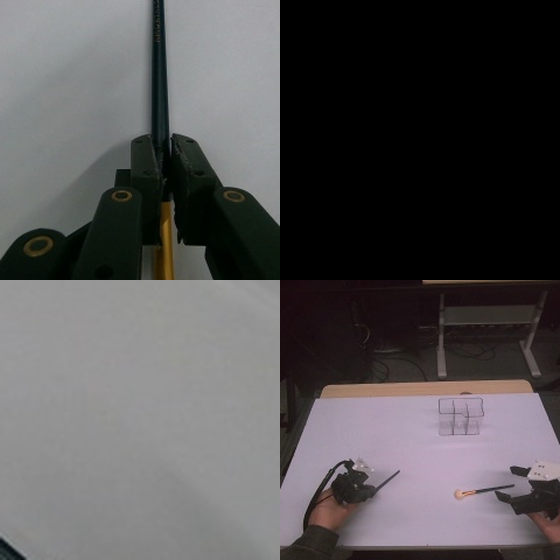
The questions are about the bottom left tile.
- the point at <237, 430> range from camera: 21 cm
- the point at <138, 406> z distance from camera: 21 cm
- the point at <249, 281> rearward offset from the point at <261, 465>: 6 cm
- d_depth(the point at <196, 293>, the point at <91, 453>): 6 cm
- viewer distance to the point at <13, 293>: 24 cm
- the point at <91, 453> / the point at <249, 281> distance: 11 cm
